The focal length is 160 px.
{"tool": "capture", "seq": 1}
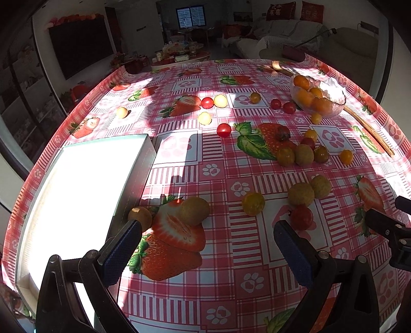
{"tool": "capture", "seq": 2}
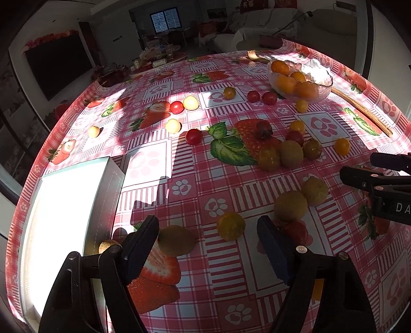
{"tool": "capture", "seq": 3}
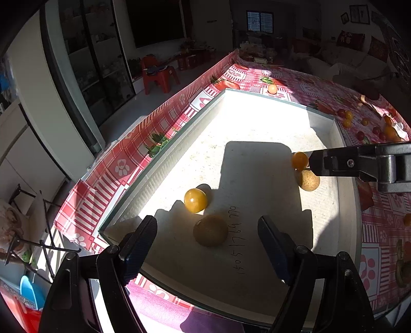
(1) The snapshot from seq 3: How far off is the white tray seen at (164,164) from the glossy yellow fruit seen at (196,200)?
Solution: It's about 0.059 meters.
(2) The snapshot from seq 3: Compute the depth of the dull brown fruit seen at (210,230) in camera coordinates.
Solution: Maybe 0.111 meters.
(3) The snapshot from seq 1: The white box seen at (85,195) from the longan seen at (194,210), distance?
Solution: approx 0.132 meters
